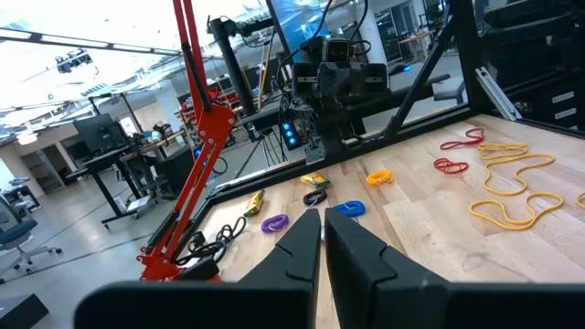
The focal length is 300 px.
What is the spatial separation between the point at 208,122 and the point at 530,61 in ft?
2.544

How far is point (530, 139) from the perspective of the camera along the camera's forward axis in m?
0.506

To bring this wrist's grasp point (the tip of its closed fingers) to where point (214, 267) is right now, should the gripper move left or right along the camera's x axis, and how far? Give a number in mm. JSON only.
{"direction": "left", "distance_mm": 125}

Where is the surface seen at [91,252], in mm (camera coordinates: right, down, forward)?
(-2549, 1071, 3677)

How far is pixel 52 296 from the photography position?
2922 millimetres

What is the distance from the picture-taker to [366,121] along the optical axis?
3.622 ft

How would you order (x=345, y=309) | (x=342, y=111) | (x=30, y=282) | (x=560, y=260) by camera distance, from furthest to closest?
(x=30, y=282)
(x=342, y=111)
(x=560, y=260)
(x=345, y=309)

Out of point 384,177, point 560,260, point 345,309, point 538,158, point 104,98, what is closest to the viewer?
point 345,309

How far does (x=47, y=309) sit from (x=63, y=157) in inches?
139.74

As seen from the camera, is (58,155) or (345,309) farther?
(58,155)

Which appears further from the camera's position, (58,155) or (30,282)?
(58,155)

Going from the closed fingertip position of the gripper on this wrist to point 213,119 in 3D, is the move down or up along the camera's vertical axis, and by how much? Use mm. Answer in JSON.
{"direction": "up", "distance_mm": 81}

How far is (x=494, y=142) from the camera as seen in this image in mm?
545

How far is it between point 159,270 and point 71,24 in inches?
220.71

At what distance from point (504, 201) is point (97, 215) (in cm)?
599.7

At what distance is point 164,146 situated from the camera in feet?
17.362

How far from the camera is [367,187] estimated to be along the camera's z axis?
565 millimetres

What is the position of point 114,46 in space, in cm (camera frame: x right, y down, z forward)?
(-293.7, -197.4, 477.5)

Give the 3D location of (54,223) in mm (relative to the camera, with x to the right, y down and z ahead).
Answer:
(-4117, 960, 5010)

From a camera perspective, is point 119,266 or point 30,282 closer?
point 119,266

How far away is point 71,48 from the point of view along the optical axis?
15.914 ft

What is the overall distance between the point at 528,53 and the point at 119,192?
5.483m

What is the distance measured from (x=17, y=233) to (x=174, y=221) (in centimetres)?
456.1

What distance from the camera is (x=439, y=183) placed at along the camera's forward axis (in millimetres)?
484

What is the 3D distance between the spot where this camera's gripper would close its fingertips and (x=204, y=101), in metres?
0.307

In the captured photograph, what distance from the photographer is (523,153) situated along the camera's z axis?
1.546 feet

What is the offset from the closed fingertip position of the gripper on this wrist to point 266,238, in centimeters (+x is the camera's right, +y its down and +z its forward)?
(-6.1, 10.8, 41.7)
